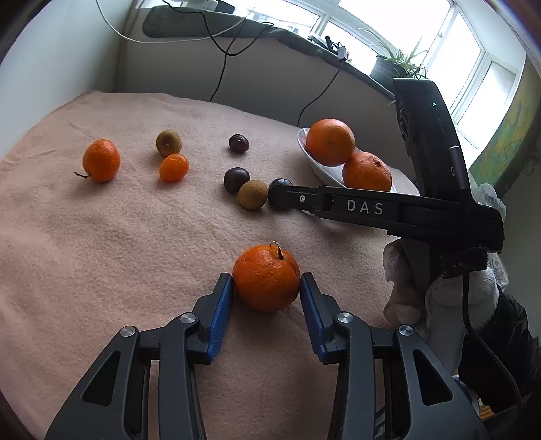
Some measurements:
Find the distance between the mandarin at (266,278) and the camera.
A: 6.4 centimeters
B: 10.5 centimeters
B
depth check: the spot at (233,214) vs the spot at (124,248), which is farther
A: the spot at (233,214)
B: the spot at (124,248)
A
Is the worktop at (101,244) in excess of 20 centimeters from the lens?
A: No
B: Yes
A
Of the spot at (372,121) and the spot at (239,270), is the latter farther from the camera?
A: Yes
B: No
B
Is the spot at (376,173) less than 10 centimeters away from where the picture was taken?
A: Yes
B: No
B
